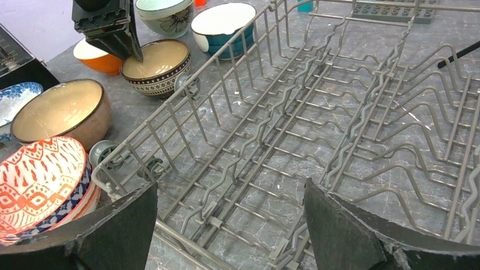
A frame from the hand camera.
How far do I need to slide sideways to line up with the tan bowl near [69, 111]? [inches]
Left: 9.9in

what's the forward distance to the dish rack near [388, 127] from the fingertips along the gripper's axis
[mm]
154mm

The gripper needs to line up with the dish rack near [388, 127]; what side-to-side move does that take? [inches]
Right: 7.3in

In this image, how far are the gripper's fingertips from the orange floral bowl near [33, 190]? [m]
0.284m

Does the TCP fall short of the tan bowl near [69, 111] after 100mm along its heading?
Yep

